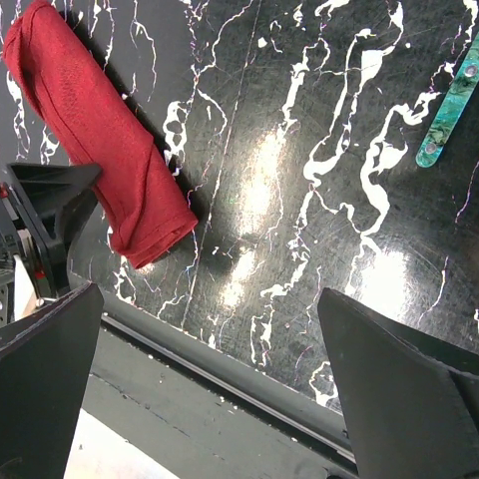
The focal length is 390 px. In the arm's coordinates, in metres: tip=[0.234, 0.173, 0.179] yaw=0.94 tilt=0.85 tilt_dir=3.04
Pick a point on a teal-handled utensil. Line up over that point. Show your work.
Teal-handled utensil: at (466, 85)
Spot straight below the gripper: (320, 236)
Offset right in the picture ≈ 0.084 m
Offset up in the picture ≈ 0.096 m
Picture right, in the arm's axes = (cos(yaw), sin(yaw)) = (cos(0.94), sin(0.94)) = (0.590, 0.808)
Picture up, in the arm's axes = (-sin(yaw), cos(yaw)) = (-0.808, 0.590)
Move = offset right × picture right + offset up × picture up = 0.084 × (0.590, 0.808) + 0.096 × (-0.808, 0.590) = (-0.028, 0.125) m
Goal = tip + move = (0.234, 0.173) + (-0.028, 0.125) = (0.206, 0.298) m
Length of the move = √((-0.028)² + 0.125²) = 0.128 m
Lined up before moving (within 0.02 m)? 0.128 ≥ 0.02, so no
